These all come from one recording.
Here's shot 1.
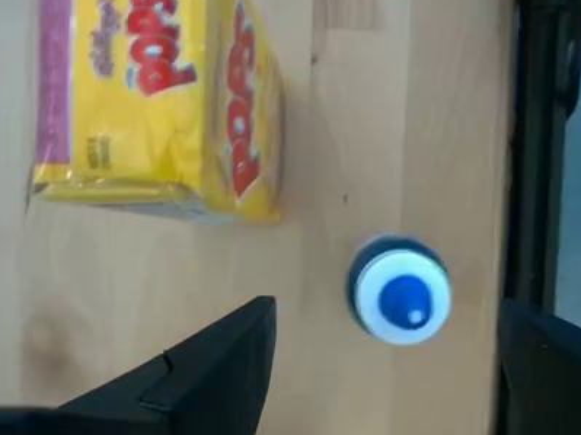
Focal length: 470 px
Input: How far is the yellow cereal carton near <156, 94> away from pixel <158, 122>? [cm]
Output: Somewhere around 0.6 centimeters.
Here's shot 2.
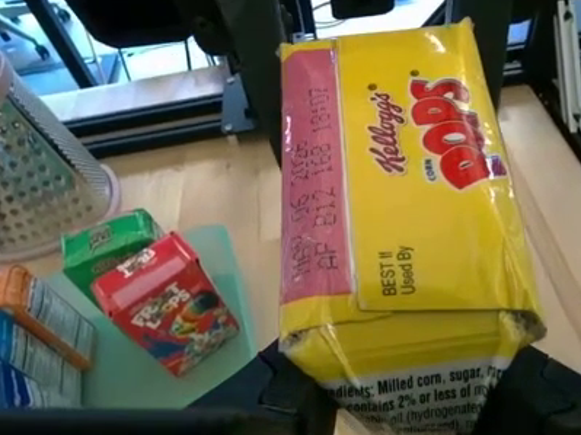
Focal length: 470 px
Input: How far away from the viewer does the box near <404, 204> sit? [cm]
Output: I'd say 7.2 centimeters.
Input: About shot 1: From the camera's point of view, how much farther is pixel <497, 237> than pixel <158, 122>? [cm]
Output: 11.3 centimeters.
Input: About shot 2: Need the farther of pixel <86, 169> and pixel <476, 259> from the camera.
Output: The farther one is pixel <86, 169>.
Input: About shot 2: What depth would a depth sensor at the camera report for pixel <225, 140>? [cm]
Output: The depth is 65.0 centimeters.
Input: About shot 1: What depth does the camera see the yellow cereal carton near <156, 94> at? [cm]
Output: Its depth is about 11.0 centimeters.
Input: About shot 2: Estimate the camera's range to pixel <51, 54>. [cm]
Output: About 270.5 centimeters.
